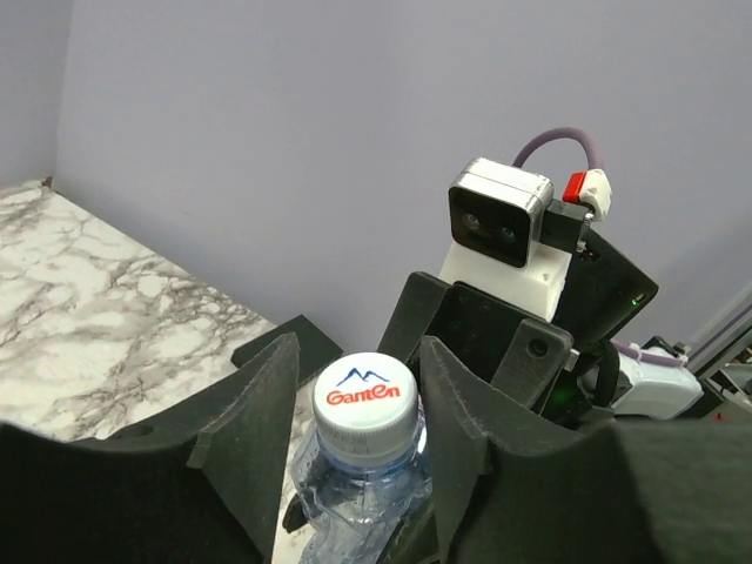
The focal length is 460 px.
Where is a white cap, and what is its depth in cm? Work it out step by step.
Pixel: (367, 390)
Edge pixels: (365, 353), (365, 465)
Apparent size = 465 - 353 = 112 px
Actual size: about 3.4 cm
Distance from the camera = focal length * actual size / apparent size = 460 * 3.4 / 112 = 14.0 cm
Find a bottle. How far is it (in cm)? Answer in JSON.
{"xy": [361, 478], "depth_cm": 14.5}
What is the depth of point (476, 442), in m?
0.068
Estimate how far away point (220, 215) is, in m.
0.766
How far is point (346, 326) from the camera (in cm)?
79.4
